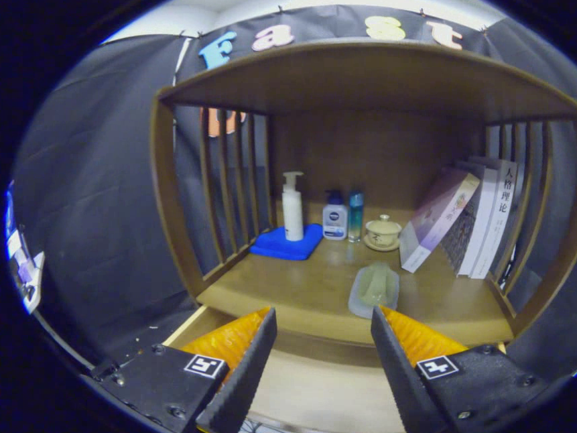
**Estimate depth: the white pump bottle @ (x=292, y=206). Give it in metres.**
Roughly 0.493 m from the viewpoint.

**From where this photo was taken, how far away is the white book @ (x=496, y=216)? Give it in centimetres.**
I'd estimate 23.8 cm.

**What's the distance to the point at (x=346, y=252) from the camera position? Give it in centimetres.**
The camera is 46.7 cm from the point at (x=346, y=252).

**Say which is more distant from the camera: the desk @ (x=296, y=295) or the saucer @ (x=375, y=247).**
That would be the saucer.

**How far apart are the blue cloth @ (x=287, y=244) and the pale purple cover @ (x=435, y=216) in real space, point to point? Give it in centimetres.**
approx 31.7 cm

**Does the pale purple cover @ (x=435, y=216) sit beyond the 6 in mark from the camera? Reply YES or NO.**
YES

